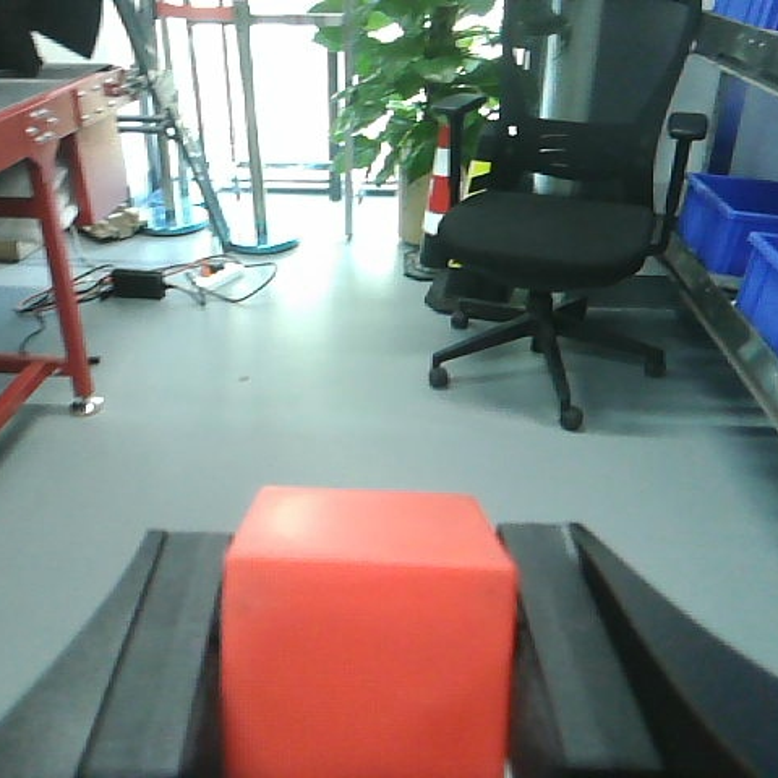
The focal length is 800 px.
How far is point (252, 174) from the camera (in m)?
2.912
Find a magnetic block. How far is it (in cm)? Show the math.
Position in the image: (371, 600)
Edge pixels: (222, 632), (512, 632)
Apparent size = 512 − 222 = 290 px
True size ≈ 3.1 cm
Depth = focal length × true size / apparent size = 800 × 3.1 / 290 = 8.6 cm
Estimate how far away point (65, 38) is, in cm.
195.5
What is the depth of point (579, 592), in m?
0.090
